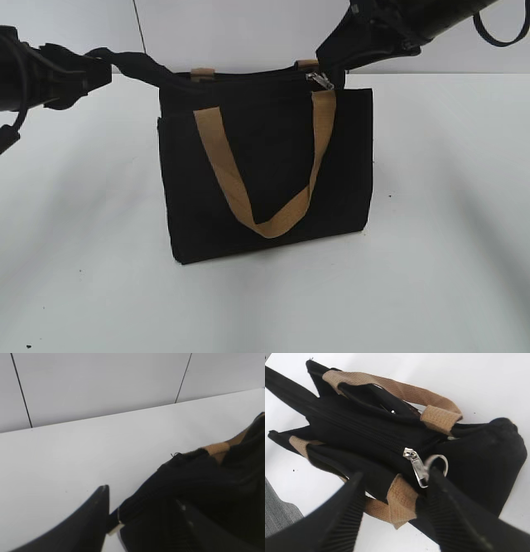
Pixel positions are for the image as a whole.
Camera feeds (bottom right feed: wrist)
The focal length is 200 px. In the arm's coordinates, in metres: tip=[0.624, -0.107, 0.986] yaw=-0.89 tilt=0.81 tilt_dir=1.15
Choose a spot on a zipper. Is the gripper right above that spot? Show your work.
Zipper: at (364, 434)
Where the gripper would land: (453, 495)
Offset right in the picture ≈ -0.047 m
Offset up in the picture ≈ 0.051 m
Picture right, in the arm's axes = (cos(yaw), sin(yaw)) = (cos(-0.89), sin(-0.89)) = (0.629, -0.777)
Picture up, in the arm's axes = (-sin(yaw), cos(yaw)) = (0.777, 0.629)
Move = offset right × picture right + offset up × picture up = -0.047 × (0.629, -0.777) + 0.051 × (0.777, 0.629) = (0.010, 0.069) m
Target = tip + move = (0.624, -0.107) + (0.010, 0.069) = (0.634, -0.038) m
Distance to move = √(0.010² + 0.069²) = 0.070 m
Lined up (within 0.02 m)? 0.070 ≥ 0.02, so no
